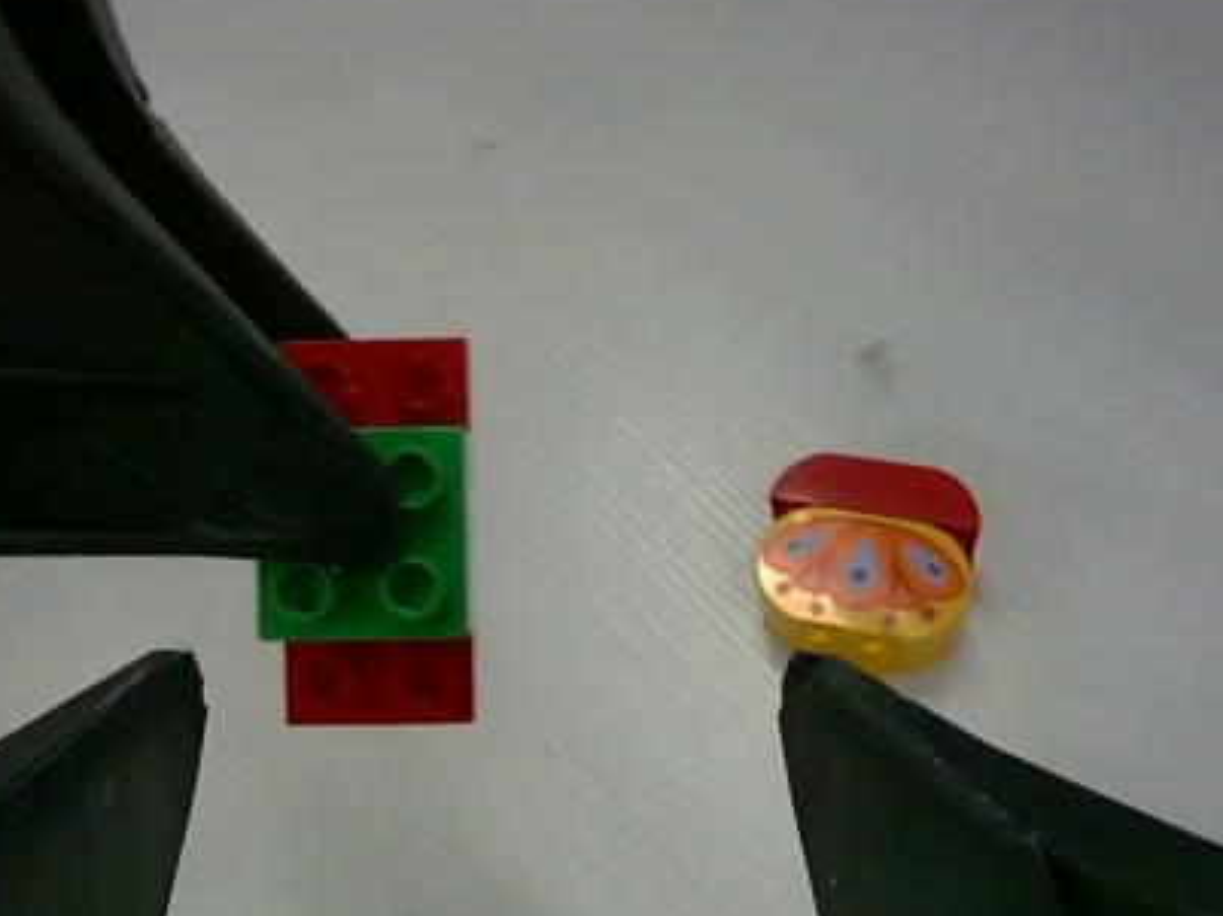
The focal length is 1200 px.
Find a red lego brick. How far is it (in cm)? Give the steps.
Pixel: (345, 683)
Opposite edges: (286, 684), (472, 679)
Span in the image = sqrt((472 - 286)**2 + (684 - 679)**2) = 186 px
True span ~ 2.9 cm
Depth = focal length * true span / span in the image = 1200 * 2.9 / 186 = 18.7 cm
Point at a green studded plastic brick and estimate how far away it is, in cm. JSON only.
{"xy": [412, 597], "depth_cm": 17.5}
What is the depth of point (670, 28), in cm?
51.0
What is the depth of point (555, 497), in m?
0.43
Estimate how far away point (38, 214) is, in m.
0.15
